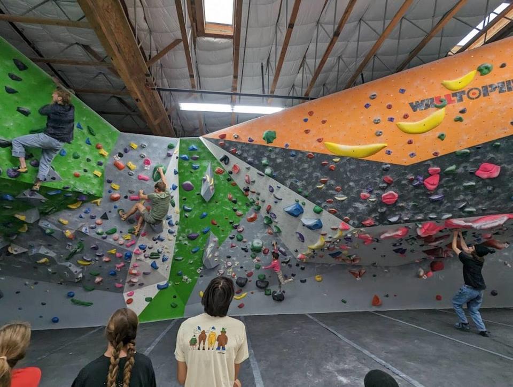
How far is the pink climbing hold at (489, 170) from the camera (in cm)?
320.1
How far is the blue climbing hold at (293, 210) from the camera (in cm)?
413.7
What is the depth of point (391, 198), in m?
3.561
